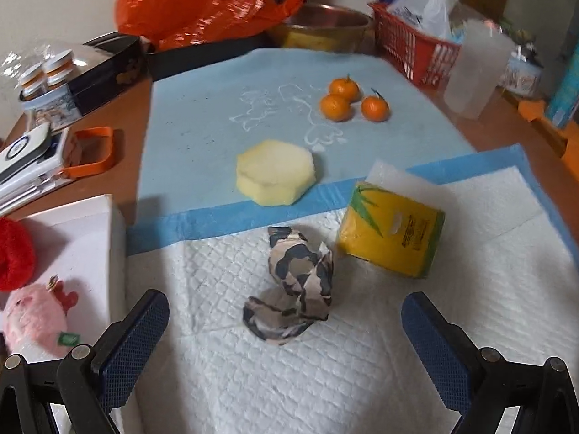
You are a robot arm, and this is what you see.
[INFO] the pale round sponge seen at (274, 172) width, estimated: 6.5 cm
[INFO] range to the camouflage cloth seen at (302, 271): 17.0 cm
